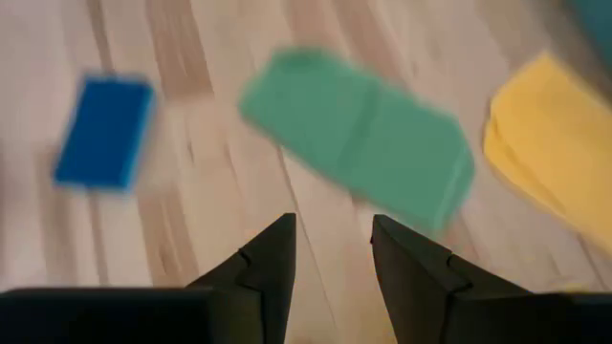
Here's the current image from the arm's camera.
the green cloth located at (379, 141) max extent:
0.210 m
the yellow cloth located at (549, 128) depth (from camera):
0.262 m
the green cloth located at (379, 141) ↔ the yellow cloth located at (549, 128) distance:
0.144 m
